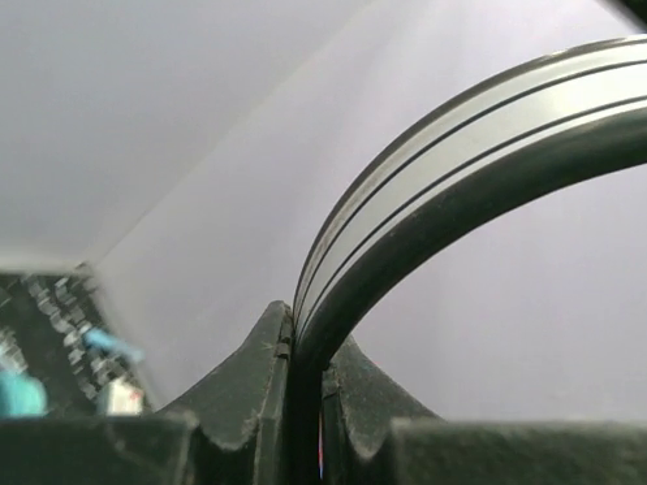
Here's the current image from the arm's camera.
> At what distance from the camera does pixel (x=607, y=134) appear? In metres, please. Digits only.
0.09
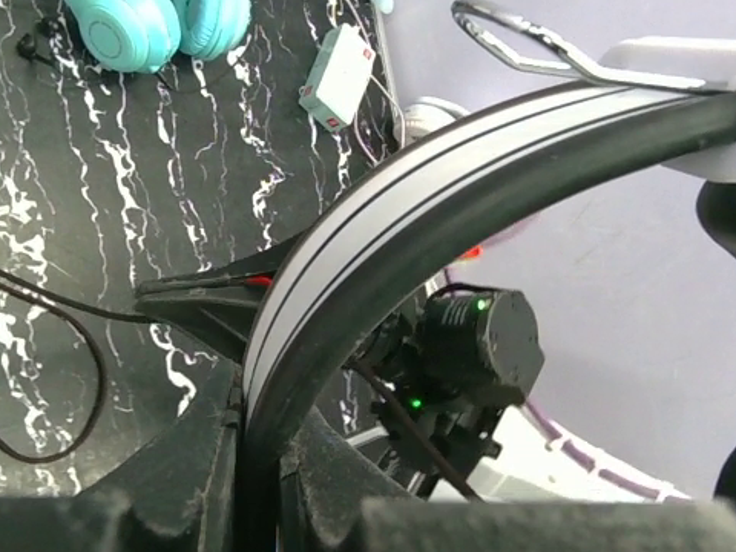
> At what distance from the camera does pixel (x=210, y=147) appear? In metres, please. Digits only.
0.65
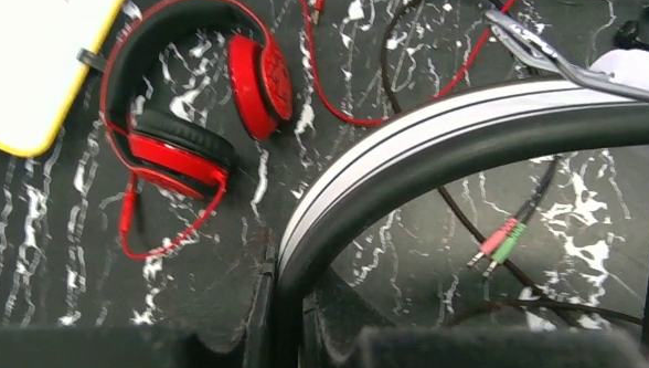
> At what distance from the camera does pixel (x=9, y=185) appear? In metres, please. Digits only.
0.49
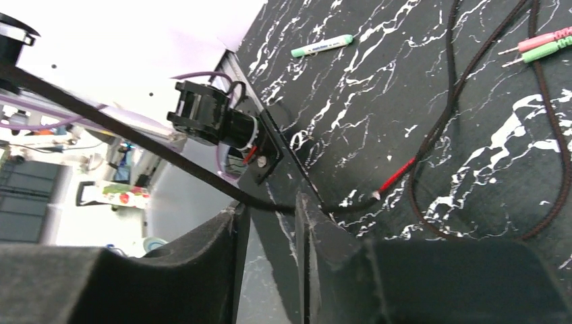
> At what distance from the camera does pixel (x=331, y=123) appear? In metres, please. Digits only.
0.39
